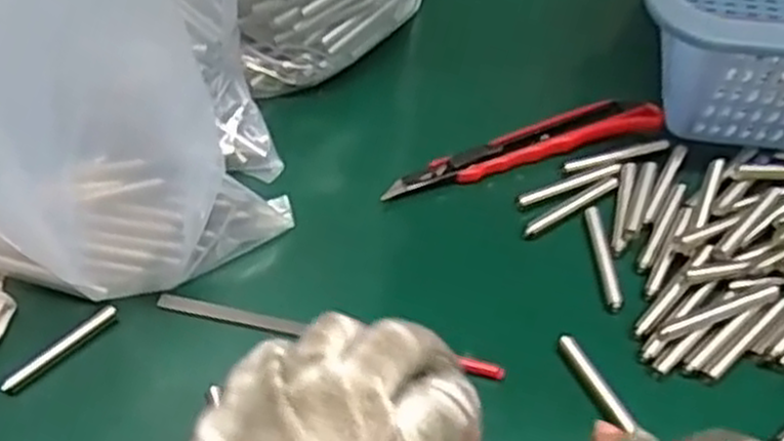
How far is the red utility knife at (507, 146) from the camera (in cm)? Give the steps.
Edges: (389, 187), (662, 110)
Actual span across the view ≈ 14.8 cm
Apparent span = √((662 - 389)² + (187 - 110)²) = 284 px
Focal length ≈ 810 px
Depth = focal length × actual span / apparent span = 810 × 14.8 / 284 = 42.2 cm
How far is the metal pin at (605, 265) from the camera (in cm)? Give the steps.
Edges: (590, 206), (616, 311)
Actual span across the view ≈ 5.1 cm
Apparent span = √((616 - 590)² + (311 - 206)²) = 108 px
Depth = focal length × actual span / apparent span = 810 × 5.1 / 108 = 38.2 cm
